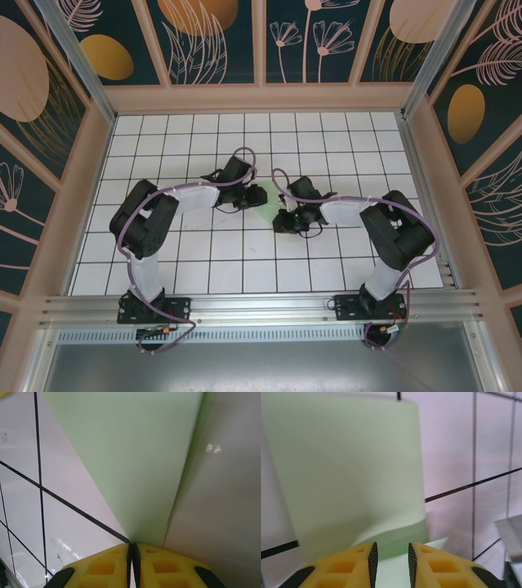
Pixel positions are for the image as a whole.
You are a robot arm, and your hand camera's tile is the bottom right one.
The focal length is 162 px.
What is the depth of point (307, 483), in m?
0.09
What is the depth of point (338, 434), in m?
0.09
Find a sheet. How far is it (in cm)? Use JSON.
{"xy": [350, 473], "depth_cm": 10.1}
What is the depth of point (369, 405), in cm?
10.2
